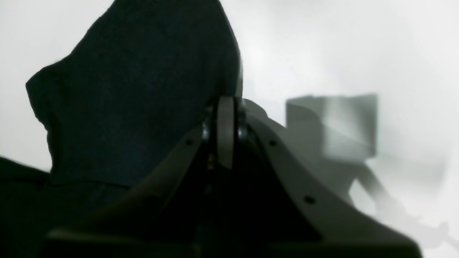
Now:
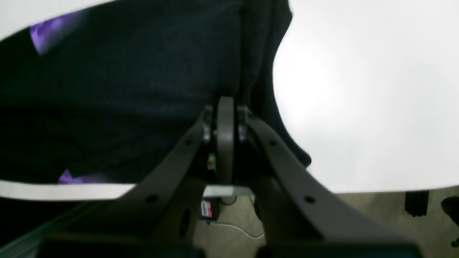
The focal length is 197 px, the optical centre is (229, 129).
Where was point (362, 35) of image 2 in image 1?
out of view
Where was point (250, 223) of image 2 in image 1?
out of view
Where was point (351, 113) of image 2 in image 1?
out of view
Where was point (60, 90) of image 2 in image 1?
out of view
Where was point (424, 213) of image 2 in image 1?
out of view
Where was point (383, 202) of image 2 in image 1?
out of view
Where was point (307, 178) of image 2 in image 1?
on the gripper
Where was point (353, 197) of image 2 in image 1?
out of view
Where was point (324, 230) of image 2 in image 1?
on the gripper
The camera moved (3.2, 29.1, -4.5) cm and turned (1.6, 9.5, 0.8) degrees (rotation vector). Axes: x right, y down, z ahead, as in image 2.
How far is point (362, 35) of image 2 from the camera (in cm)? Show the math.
Match in image 1: out of view, so can't triangulate
Depth ≈ 18.7 cm
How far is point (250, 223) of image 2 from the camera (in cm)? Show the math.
Match in image 1: out of view, so can't triangulate
Depth ≈ 96.2 cm
